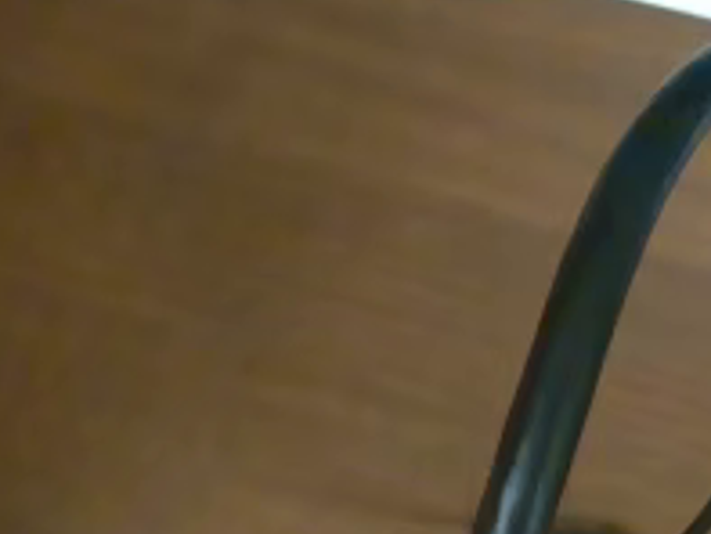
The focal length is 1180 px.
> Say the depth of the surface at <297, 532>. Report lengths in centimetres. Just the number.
55.6
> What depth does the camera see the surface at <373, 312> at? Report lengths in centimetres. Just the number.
59.8
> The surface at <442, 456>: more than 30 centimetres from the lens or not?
Yes.
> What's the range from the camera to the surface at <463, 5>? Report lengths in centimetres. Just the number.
66.9
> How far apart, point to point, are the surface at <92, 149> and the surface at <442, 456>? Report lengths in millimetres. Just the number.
255
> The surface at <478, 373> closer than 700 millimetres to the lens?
Yes.
